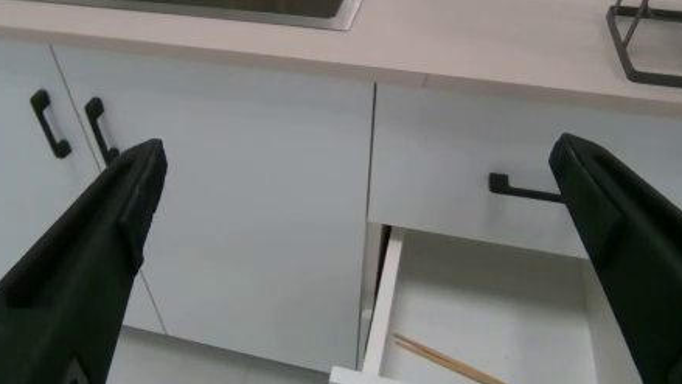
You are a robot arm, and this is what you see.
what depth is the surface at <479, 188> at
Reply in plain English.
23.5 inches or so.
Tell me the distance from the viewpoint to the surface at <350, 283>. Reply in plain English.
About 29.8 inches from the camera.
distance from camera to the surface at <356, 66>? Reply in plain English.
Maybe 19.9 inches.
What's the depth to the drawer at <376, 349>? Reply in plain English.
Estimated at 23.1 inches.
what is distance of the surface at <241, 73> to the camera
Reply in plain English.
21.8 inches or so.
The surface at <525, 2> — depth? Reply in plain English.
About 24.9 inches.
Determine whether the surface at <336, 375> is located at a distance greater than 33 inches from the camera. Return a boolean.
False
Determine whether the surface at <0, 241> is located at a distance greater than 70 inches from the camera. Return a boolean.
False
